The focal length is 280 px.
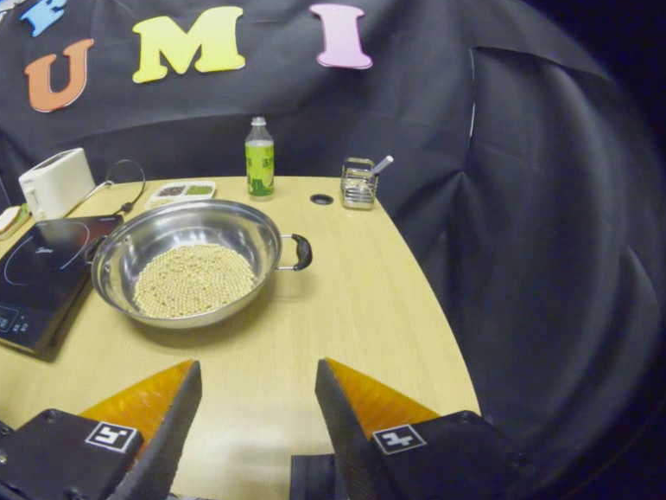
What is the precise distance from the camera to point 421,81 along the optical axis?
69.6 cm

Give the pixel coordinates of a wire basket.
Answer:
[360, 182]

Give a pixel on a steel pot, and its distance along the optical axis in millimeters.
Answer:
[192, 273], 370 millimeters

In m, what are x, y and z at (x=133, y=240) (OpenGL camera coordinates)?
(-0.312, 0.021, -0.354)

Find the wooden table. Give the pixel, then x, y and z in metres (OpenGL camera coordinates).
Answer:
[308,330], at (-0.027, -0.115, -0.337)

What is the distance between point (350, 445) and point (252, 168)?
581 millimetres

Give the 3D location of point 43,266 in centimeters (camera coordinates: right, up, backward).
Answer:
(-45.5, -2.6, -25.8)

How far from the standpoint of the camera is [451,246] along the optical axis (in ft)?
3.190

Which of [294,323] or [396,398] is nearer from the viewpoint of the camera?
[396,398]

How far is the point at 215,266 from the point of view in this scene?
38.8cm

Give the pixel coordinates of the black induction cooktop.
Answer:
(36,273)

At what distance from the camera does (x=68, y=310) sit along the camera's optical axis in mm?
265

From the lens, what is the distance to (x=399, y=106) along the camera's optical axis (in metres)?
0.746

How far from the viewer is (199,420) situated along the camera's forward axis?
207 mm

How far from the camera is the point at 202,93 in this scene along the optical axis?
62.4cm

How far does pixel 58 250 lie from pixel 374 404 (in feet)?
1.724

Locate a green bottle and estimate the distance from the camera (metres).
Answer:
(259, 158), 0.540 metres

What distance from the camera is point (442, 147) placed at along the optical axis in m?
0.834

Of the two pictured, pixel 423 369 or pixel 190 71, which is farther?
pixel 190 71

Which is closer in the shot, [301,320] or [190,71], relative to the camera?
[301,320]

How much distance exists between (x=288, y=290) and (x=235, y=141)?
0.606 metres

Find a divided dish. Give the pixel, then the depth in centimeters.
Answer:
(180, 191), 58.6 centimeters

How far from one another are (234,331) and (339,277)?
0.186 meters
